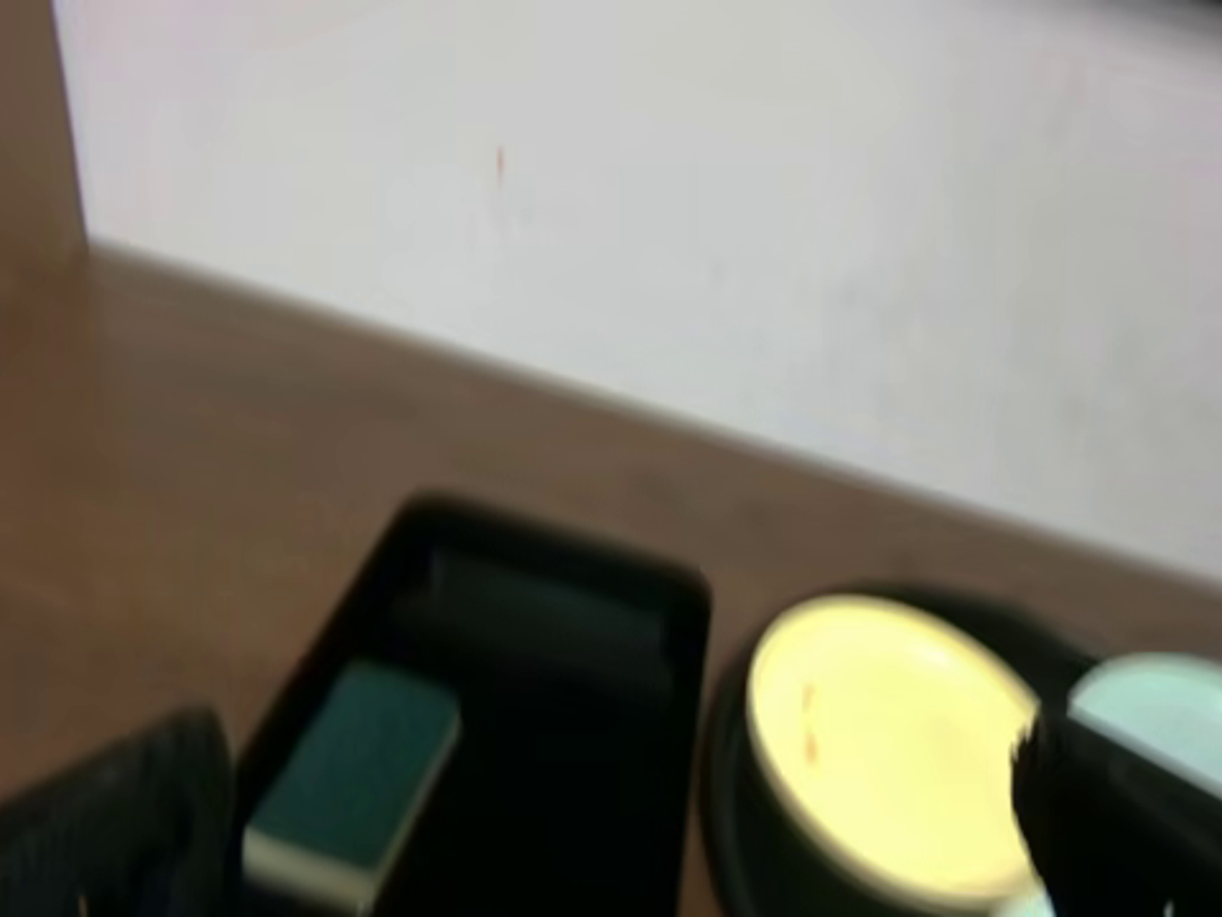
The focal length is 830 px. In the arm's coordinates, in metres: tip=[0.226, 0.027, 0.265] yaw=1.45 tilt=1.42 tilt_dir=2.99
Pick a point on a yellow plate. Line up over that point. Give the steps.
Yellow plate: at (892, 711)
Going straight down, the gripper lands: below the image
Gap right in the image ~ 0.229 m
Gap up in the image ~ 0.255 m
Image right, in the arm's axes = (cos(yaw), sin(yaw)) = (cos(1.45), sin(1.45)) = (0.121, 0.993)
Image up, in the arm's axes = (-sin(yaw), cos(yaw)) = (-0.993, 0.121)
Move = gap right * image right + gap up * image up = 0.229 * (0.121, 0.993) + 0.255 * (-0.993, 0.121) = (-0.226, 0.258) m
Goal = tip + move = (0.226, 0.027) + (-0.226, 0.258) = (0.000, 0.285) m
Length of the move = sqrt((-0.226)**2 + 0.258**2) = 0.343 m
Lined up to begin with (within 0.02 m)? 0.343 >= 0.02, so no
